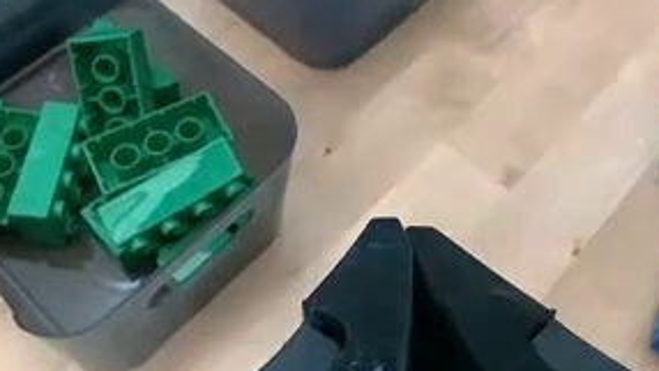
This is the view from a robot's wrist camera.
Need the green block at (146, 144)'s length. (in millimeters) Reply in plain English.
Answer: The real-world length of the green block at (146, 144) comes to approximately 64 mm.
